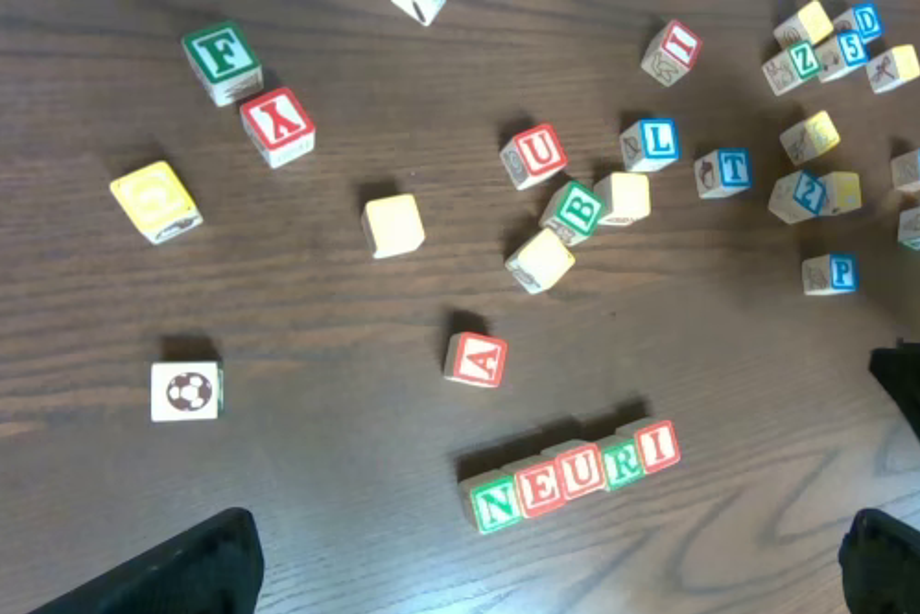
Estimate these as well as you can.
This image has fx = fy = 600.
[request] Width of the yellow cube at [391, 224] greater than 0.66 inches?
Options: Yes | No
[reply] Yes
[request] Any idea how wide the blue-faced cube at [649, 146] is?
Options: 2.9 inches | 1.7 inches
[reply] 1.7 inches
